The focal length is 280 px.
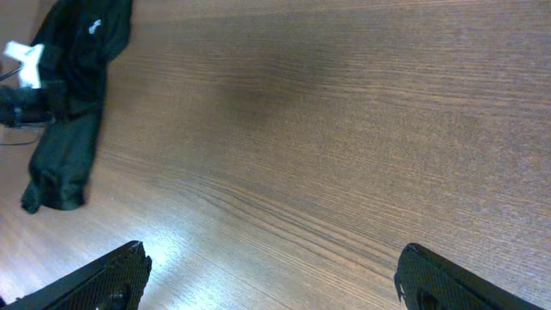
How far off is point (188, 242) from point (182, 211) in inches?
1.75

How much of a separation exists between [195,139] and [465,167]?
0.330 meters

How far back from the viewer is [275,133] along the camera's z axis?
0.345 metres

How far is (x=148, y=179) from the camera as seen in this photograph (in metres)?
0.447

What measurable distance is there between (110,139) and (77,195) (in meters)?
0.133

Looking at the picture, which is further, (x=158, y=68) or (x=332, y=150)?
(x=158, y=68)

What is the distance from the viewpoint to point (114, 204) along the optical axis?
481 millimetres

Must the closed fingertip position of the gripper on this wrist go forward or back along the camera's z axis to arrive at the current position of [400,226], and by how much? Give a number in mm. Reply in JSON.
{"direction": "forward", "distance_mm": 168}

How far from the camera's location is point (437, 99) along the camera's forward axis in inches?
10.39

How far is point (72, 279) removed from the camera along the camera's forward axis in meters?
0.065

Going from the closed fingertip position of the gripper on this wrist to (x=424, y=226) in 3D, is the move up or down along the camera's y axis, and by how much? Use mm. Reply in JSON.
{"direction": "down", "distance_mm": 31}

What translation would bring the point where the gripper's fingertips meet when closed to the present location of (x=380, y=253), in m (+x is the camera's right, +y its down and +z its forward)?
(0.104, 0.061, 0.173)

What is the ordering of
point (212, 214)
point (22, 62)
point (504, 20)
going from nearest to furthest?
point (504, 20) < point (212, 214) < point (22, 62)

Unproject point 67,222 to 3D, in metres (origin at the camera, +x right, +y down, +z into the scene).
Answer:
(-0.405, 0.135, 0.545)

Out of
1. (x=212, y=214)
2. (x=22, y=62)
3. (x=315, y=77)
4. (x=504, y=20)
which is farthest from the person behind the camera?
(x=22, y=62)

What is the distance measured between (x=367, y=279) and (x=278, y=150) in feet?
0.549

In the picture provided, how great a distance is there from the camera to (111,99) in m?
0.535

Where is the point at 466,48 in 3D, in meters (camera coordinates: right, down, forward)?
(0.180, -0.099, 0.258)

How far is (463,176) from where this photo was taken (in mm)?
244

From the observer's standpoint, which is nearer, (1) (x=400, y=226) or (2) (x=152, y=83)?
(1) (x=400, y=226)

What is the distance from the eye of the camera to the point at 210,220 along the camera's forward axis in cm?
37.4

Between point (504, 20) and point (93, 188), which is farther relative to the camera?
point (93, 188)

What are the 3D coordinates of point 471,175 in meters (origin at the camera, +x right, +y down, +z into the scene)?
(0.173, 0.018, 0.242)

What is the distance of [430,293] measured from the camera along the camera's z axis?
0.259 feet

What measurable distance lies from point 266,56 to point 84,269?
0.341 m

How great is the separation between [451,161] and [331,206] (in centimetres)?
12.0

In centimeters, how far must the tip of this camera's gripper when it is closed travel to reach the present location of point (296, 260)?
22.9
